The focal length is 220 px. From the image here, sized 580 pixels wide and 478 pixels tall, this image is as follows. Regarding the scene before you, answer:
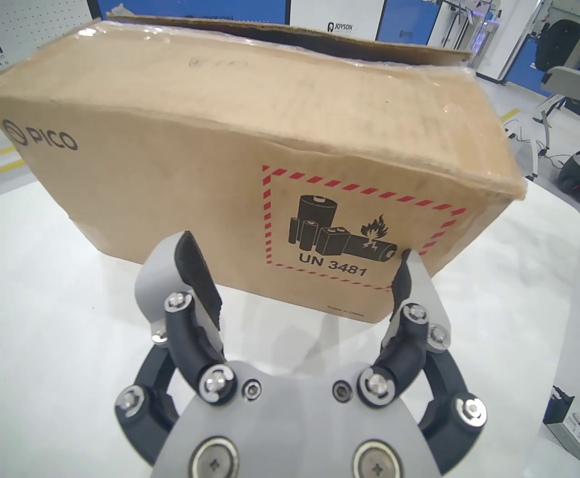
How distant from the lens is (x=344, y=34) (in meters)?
2.271

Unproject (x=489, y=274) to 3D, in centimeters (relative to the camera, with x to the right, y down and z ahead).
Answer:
(29.4, 5.4, 31.5)

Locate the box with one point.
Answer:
[272, 135]

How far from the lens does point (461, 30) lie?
346.1 centimetres

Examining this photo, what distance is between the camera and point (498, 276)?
314 millimetres

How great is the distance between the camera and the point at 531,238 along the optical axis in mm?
345

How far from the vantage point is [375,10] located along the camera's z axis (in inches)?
88.59

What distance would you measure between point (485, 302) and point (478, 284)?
0.028 metres

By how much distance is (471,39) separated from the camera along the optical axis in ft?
12.225

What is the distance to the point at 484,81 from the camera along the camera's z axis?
4248 mm

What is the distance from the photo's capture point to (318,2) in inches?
73.76

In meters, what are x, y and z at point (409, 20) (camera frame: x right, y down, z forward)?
(1.513, -2.923, 2.634)
